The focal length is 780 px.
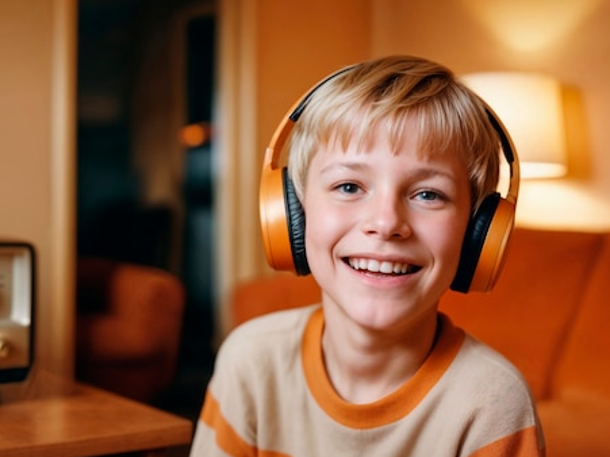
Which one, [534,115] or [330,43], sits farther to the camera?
[330,43]

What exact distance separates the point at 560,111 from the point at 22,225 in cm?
130

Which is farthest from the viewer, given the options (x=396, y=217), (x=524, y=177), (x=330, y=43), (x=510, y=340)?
(x=330, y=43)

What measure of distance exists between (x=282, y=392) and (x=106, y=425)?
10.7 inches

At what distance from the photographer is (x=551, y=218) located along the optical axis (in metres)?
2.15

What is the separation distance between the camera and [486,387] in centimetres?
82

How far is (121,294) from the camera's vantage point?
71.7 inches

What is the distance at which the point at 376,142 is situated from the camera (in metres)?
0.80

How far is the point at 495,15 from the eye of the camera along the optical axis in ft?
7.52

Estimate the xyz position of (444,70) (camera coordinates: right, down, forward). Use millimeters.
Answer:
(153, -174, 866)

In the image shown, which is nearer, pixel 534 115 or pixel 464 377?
pixel 464 377

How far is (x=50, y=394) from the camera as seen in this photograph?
4.04ft

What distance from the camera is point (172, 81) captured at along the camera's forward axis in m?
2.20

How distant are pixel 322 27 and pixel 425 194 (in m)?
1.73

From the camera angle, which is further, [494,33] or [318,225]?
[494,33]

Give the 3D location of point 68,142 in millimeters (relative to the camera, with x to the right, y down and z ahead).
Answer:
(-553, -201, 1821)

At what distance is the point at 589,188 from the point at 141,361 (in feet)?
4.04

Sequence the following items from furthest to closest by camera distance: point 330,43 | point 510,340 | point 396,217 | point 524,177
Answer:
point 330,43, point 524,177, point 510,340, point 396,217

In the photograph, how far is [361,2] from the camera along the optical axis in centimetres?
256

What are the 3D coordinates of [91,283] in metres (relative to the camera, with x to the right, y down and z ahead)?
(-0.54, 0.14, 1.96)

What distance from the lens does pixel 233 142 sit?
2277mm

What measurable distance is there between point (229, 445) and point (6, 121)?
3.73ft

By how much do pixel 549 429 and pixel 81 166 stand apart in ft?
4.13
